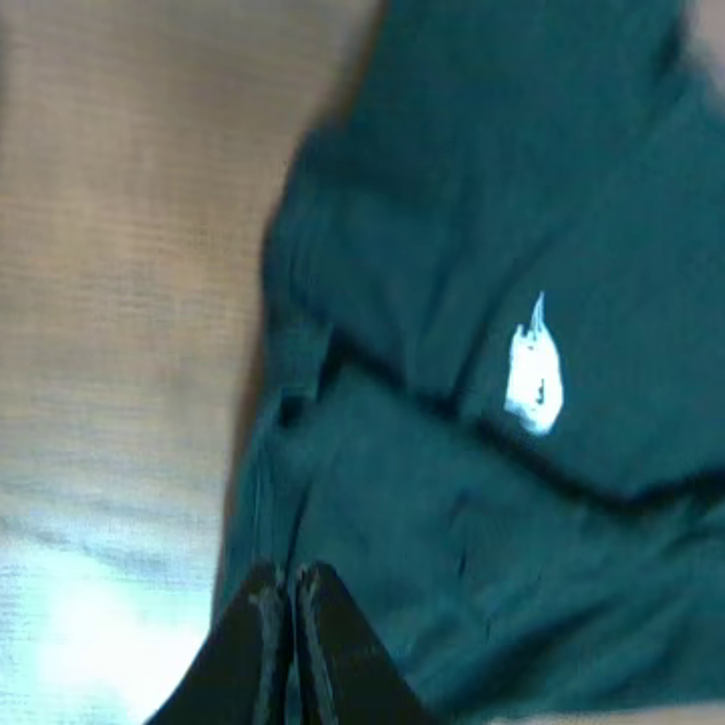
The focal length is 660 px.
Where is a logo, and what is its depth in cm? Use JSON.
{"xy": [536, 391], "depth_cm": 27.1}
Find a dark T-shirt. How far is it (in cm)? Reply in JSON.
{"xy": [591, 450], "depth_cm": 27.7}
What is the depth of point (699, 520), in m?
0.285
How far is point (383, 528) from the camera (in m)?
0.258
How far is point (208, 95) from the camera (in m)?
0.250
